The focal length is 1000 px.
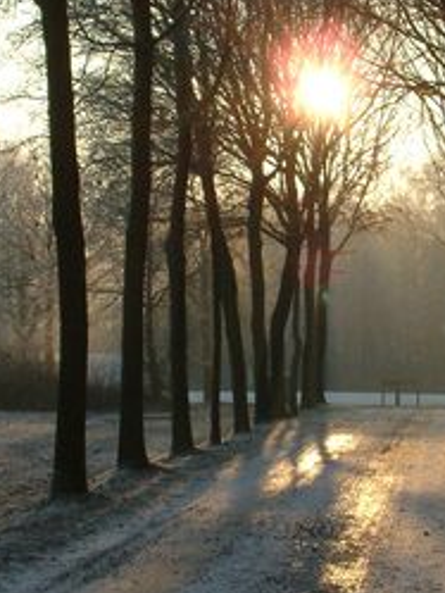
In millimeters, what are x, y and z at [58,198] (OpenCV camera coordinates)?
(-1916, -1168, 11974)

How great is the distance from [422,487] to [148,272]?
2286cm

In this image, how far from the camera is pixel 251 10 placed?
2061 cm

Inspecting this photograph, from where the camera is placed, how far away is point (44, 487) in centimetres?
1382

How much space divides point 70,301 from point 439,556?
5622mm

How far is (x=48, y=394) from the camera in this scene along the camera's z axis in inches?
1371

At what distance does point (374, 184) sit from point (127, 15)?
549 inches

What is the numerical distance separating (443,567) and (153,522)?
3258 millimetres

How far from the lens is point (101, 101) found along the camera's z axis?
23664 mm

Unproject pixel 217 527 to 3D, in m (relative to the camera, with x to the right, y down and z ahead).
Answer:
(-0.02, 2.10, 9.60)

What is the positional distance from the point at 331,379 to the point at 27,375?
39202 mm

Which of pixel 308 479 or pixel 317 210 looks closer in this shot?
pixel 308 479

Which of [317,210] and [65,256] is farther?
[317,210]

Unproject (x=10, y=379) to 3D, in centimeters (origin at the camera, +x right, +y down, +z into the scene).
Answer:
(-696, 266, 3474)

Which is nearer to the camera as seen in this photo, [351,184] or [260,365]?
[260,365]

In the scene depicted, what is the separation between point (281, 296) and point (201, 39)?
34.4ft

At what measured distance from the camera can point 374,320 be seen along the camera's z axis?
73.6 m

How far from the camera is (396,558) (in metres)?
8.12

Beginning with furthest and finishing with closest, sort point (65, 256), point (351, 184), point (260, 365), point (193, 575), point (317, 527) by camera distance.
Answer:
1. point (351, 184)
2. point (260, 365)
3. point (65, 256)
4. point (317, 527)
5. point (193, 575)

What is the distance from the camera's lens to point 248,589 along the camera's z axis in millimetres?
7016

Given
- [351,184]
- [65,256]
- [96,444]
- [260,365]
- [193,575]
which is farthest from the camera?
[351,184]

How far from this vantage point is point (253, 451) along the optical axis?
18028 millimetres

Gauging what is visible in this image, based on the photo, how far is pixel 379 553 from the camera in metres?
8.32
